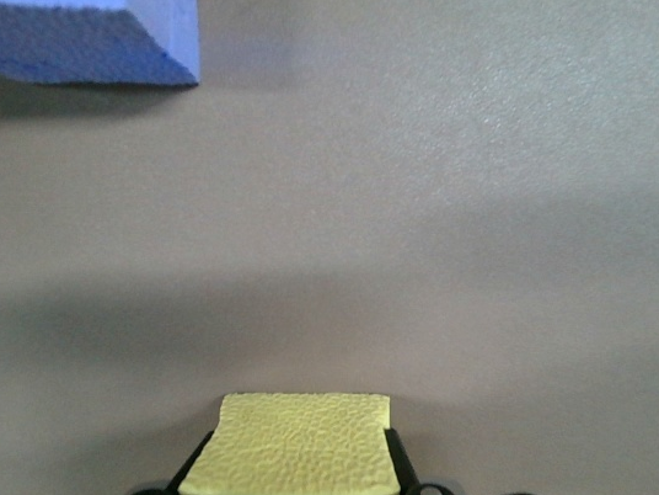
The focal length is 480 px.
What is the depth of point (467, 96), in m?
0.153
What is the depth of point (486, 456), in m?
0.170
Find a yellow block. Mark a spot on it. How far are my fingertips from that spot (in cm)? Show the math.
Where the fingertips would meet: pixel (302, 448), depth: about 16.4 cm
Yellow block: pixel (290, 488), depth: about 11.2 cm
Forward = object depth - fingertip depth = 11.2 - 16.4 = -5.2 cm
Right of the fingertips: about 0.1 cm
Down from the fingertips: about -1.0 cm
Distance = sqrt(forward^2 + right^2 + down^2) = sqrt((-5.2)^2 + 0.1^2 + (-1.0)^2) = 5.3 cm
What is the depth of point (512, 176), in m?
0.156
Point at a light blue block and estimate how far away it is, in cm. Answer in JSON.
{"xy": [39, 30], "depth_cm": 10.9}
